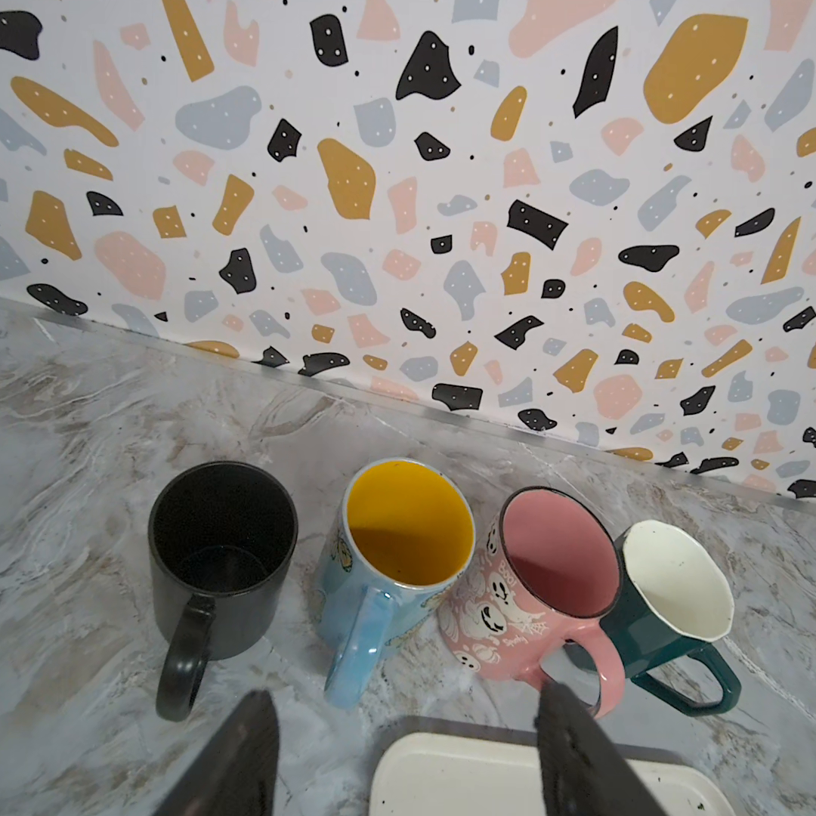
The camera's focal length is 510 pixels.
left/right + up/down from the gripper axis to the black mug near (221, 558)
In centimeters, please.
left 13.3 centimeters, down 15.5 centimeters
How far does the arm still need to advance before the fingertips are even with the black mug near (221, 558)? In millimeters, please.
229 millimeters
